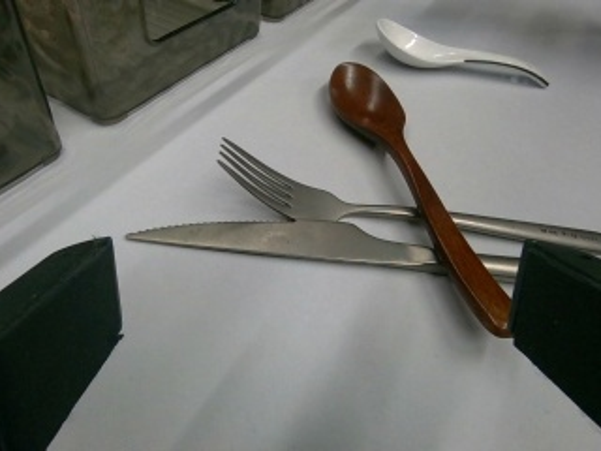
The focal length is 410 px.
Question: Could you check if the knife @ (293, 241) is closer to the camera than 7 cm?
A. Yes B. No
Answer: B

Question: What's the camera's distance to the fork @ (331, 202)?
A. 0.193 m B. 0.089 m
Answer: A

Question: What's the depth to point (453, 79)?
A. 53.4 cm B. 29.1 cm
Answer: B

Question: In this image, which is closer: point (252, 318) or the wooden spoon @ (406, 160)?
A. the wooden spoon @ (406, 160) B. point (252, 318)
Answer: B

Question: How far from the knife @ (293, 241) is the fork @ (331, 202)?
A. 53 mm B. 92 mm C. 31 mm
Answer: C

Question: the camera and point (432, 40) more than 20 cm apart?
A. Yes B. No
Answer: A

